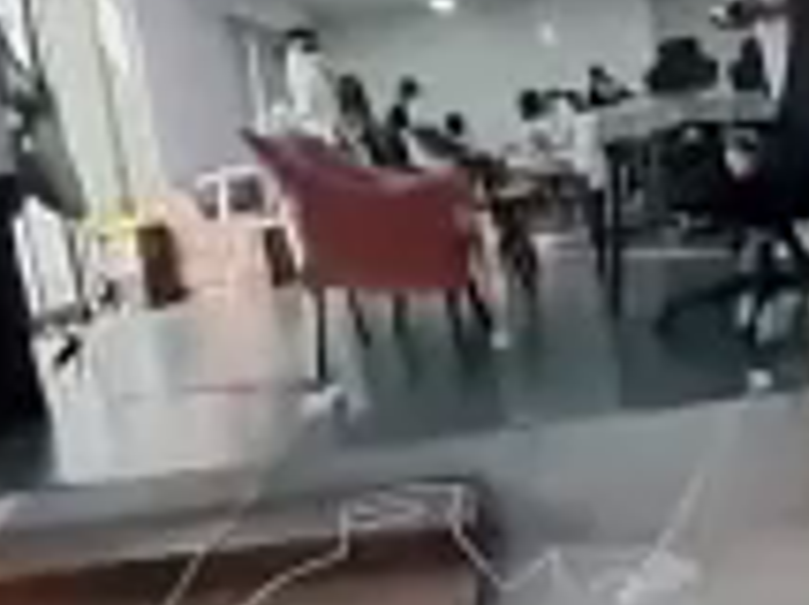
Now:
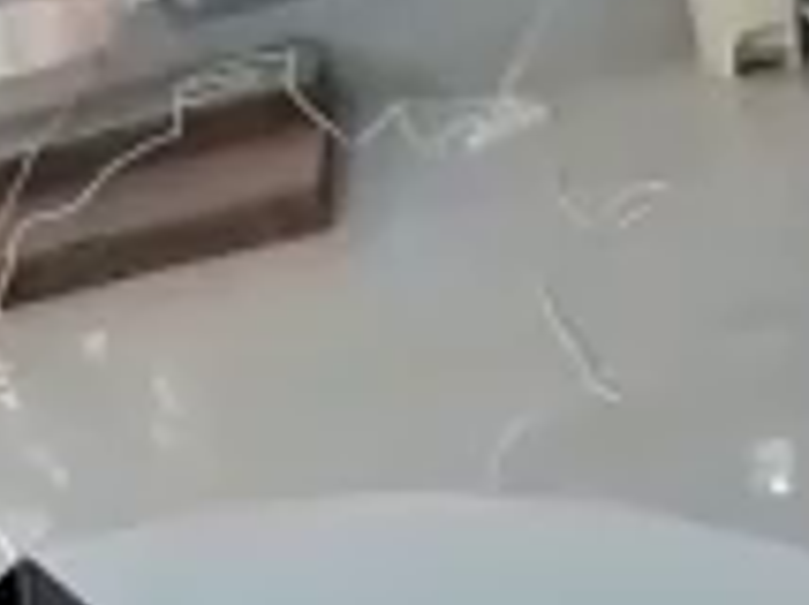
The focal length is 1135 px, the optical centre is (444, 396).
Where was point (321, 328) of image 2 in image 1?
out of view
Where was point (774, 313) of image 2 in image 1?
out of view
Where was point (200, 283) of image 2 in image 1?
out of view
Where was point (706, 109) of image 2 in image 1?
out of view
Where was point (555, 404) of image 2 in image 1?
out of view
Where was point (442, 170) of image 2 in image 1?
out of view
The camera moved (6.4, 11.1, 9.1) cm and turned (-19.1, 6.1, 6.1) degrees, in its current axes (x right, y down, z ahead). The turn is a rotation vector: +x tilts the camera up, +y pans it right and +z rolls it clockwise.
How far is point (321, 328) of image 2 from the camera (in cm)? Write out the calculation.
Same point in image 1: out of view, so can't triangulate
Depth by eye ≈ 177.1 cm
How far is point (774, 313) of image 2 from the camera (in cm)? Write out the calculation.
Same point in image 1: out of view, so can't triangulate
Depth by eye ≈ 154.2 cm
